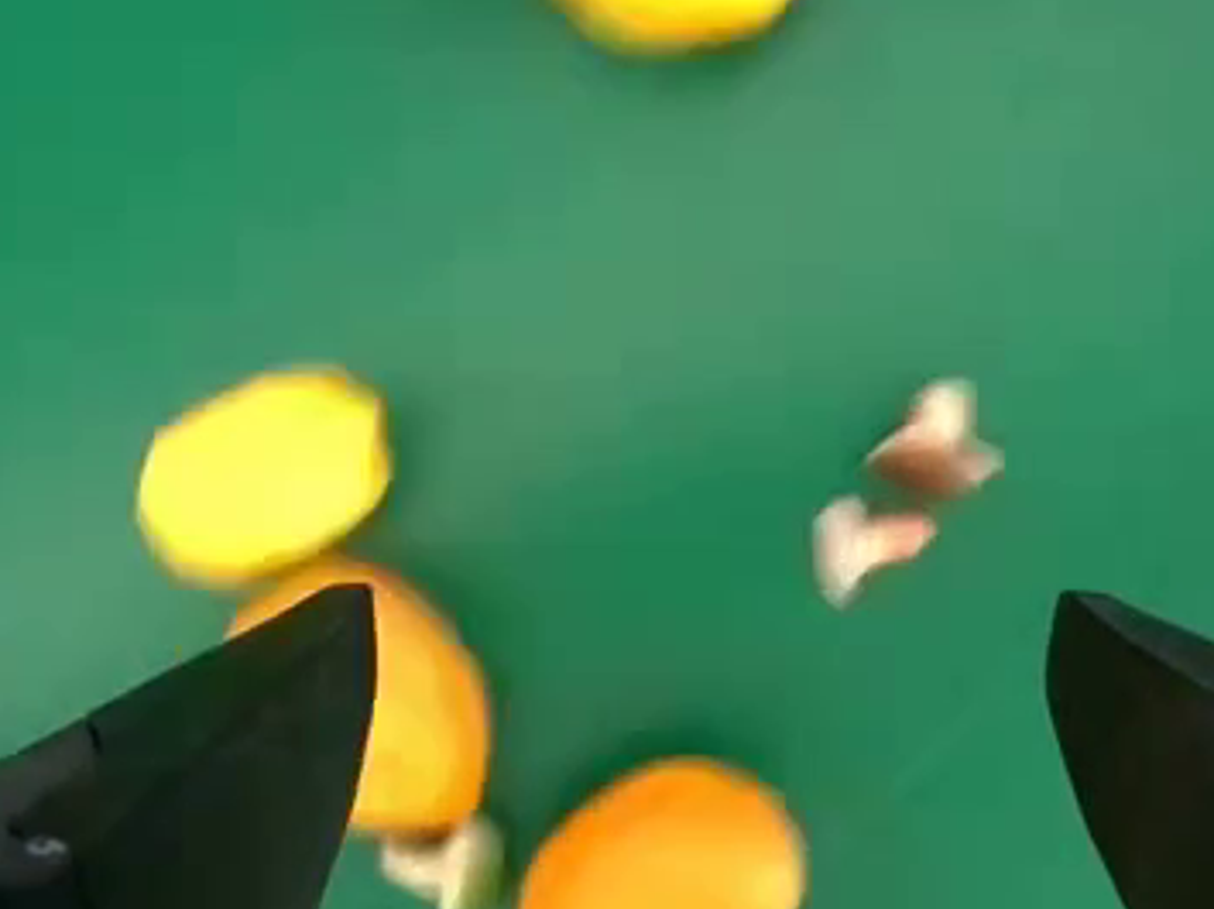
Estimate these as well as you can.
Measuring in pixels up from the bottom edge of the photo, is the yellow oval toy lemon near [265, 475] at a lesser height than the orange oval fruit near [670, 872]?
no
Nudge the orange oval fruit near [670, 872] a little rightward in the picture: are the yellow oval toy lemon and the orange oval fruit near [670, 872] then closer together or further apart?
further apart
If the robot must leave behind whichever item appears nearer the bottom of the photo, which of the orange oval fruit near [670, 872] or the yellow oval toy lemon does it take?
the yellow oval toy lemon
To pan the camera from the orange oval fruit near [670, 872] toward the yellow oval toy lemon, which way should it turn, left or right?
left
